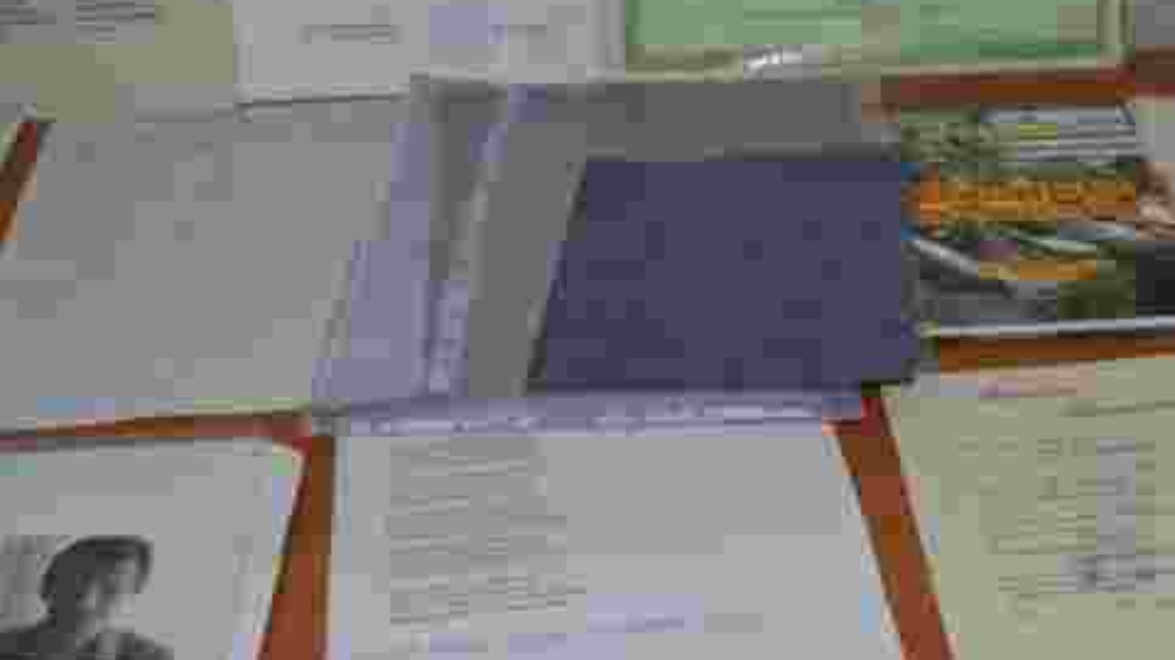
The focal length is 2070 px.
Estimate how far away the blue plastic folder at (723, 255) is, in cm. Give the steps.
Endpoints: (544, 306), (916, 306)
Physical size ~ 17.3 cm
Apparent size = 916 - 544 = 372 px
Depth = focal length * physical size / apparent size = 2070 * 17.3 / 372 = 96.3 cm
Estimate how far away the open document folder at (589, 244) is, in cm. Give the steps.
Endpoints: (326, 395), (915, 368)
Physical size ~ 27.8 cm
Apparent size = sqrt((915 - 326)**2 + (395 - 368)**2) = 590 px
Depth = focal length * physical size / apparent size = 2070 * 27.8 / 590 = 97.5 cm
